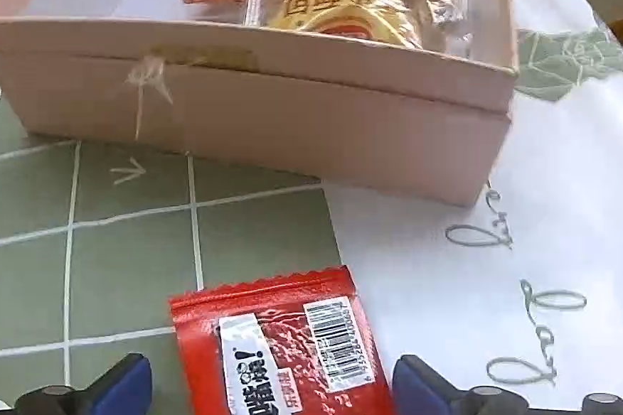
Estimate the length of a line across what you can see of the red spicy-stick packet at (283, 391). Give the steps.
True size: about 5.2 cm
Edges: (194, 412), (381, 370)
Size in pixels = sqrt((381 - 194)^2 + (412 - 370)^2) = 192 px
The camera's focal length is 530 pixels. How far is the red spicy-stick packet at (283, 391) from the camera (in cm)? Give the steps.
Distance = focal length * true size / size in pixels = 530 * 5.2 / 192 = 14.4 cm
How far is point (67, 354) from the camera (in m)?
0.175
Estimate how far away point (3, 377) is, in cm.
17.2
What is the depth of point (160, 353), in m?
0.172
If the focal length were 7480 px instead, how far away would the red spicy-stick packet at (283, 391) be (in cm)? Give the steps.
Distance = focal length * true size / size in pixels = 7480 * 5.2 / 192 = 202.6 cm
